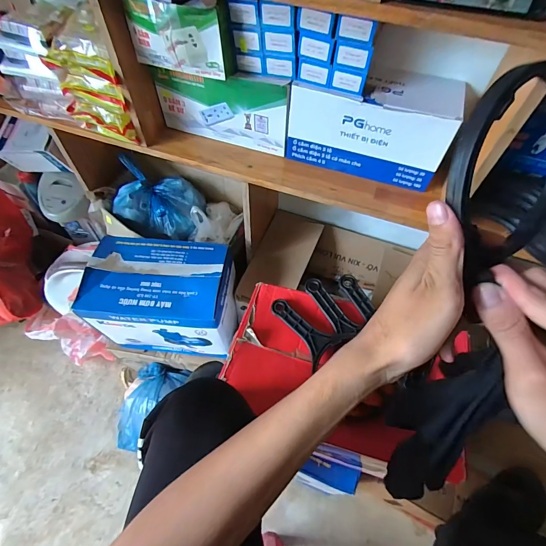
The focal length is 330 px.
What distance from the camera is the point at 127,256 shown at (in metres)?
0.761

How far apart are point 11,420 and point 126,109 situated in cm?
105.6

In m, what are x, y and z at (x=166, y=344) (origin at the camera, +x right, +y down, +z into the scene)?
(-0.290, 0.195, 0.891)

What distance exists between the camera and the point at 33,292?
3.533 feet

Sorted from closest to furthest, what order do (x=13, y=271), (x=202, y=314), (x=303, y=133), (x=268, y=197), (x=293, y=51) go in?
1. (x=293, y=51)
2. (x=303, y=133)
3. (x=202, y=314)
4. (x=268, y=197)
5. (x=13, y=271)

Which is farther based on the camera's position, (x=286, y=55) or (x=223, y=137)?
(x=223, y=137)

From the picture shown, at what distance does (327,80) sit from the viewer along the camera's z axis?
0.543 metres

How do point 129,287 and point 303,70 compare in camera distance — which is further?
point 129,287

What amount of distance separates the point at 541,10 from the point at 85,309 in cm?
84.9

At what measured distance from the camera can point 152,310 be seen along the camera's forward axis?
71.1cm

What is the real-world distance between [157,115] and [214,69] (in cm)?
19.6

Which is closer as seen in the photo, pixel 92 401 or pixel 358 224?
pixel 358 224

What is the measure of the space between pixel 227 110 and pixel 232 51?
0.350ft

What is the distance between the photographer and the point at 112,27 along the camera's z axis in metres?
0.526

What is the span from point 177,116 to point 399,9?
1.583 ft

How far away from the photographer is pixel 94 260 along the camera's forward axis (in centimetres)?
75.1

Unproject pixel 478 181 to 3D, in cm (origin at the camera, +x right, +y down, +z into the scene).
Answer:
(31.3, -13.9, 49.7)

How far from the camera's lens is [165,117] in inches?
27.80

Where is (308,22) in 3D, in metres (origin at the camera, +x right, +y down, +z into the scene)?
(0.053, -0.375, 0.489)

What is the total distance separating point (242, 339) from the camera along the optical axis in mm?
549

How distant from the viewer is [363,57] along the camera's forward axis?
19.64 inches

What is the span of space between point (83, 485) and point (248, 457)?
39.51 inches

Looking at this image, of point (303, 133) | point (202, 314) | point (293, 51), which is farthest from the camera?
point (202, 314)
